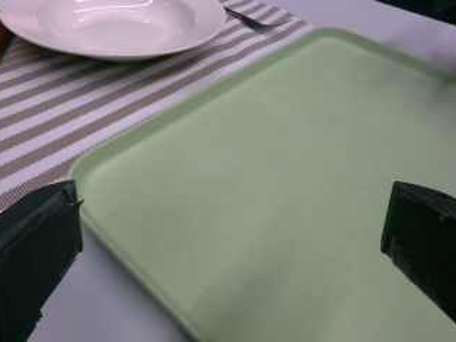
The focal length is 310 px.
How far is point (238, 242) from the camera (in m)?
0.178
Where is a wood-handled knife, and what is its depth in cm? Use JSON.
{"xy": [0, 36], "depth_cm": 28.6}
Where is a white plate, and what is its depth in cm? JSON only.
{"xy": [114, 30], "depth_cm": 32.8}
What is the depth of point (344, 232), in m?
0.190
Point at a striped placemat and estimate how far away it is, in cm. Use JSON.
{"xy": [61, 100], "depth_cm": 25.0}
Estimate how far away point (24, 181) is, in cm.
19.5
